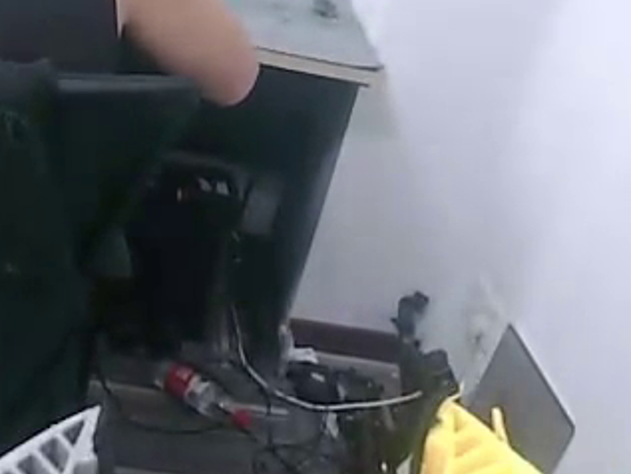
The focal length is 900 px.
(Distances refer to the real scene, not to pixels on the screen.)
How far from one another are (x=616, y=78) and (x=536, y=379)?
440 mm

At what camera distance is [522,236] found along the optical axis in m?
1.47

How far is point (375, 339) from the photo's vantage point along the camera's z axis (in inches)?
71.34

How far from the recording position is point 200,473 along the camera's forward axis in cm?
151.0

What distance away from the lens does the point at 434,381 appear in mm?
1686

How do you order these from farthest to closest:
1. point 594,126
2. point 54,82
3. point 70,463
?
point 594,126 > point 54,82 > point 70,463

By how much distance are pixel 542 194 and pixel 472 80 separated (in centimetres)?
26.2

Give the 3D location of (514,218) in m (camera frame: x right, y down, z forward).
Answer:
(0.318, -0.030, 1.513)

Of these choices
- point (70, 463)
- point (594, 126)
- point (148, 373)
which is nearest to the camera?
point (70, 463)

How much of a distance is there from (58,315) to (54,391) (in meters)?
0.09

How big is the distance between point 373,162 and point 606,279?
0.54 meters

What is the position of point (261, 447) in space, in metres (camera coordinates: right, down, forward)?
(-0.095, 0.376, 1.604)

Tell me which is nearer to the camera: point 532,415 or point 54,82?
point 54,82

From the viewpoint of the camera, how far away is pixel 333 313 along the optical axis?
181.0cm

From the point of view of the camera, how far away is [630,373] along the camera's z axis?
116.7 centimetres

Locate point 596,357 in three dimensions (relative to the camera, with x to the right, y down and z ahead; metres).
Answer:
(0.364, 0.159, 1.238)

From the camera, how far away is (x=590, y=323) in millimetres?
1265

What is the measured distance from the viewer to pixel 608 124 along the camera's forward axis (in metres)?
1.29

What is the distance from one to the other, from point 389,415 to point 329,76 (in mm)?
618

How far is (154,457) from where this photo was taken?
151.4 centimetres

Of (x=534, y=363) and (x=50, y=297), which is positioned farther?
(x=534, y=363)

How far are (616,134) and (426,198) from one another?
18.04 inches
